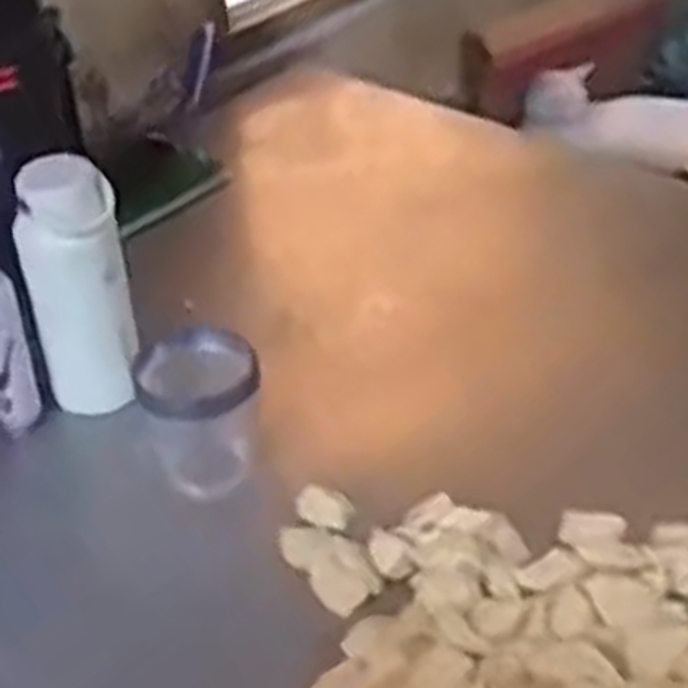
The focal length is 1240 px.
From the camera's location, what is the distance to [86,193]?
105.4cm

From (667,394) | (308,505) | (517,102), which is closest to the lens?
(308,505)

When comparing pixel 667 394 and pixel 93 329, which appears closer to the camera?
pixel 93 329

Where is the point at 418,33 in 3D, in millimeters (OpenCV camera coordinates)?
(117, -515, 2126)

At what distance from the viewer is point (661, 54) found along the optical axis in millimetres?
2789

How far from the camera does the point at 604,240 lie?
4.886ft

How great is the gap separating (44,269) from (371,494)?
1.492 feet

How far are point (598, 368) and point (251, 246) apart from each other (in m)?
0.40

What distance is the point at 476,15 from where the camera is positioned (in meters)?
2.16

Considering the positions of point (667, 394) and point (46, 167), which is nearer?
point (46, 167)

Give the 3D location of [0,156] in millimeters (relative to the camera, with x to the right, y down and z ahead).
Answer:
(-339, -187, 1198)

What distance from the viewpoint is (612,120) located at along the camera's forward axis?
86.57 inches

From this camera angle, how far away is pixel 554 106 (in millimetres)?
2245

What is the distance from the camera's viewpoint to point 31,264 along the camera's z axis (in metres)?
1.08

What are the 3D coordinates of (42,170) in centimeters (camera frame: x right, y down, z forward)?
(-26.8, -15.5, 108.4)

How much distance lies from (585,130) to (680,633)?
147.9cm

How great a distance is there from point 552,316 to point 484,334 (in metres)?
0.07

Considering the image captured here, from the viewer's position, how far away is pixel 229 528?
1064 mm

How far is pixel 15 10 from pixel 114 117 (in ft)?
1.63

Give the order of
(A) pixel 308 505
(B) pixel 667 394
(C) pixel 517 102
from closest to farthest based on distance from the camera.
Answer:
(A) pixel 308 505 < (B) pixel 667 394 < (C) pixel 517 102

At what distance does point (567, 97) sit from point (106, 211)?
136.2cm

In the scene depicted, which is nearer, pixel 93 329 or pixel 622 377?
pixel 93 329

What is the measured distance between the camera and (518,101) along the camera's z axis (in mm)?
2290
